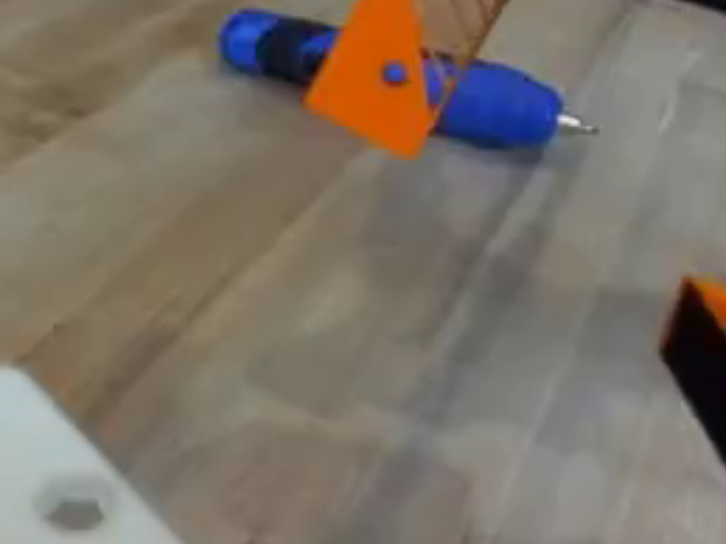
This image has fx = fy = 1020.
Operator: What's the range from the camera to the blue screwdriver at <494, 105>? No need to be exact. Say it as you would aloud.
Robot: sixty centimetres
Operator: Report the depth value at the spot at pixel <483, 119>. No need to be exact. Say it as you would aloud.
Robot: sixty centimetres
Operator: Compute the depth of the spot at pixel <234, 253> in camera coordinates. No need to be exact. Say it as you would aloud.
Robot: forty-eight centimetres
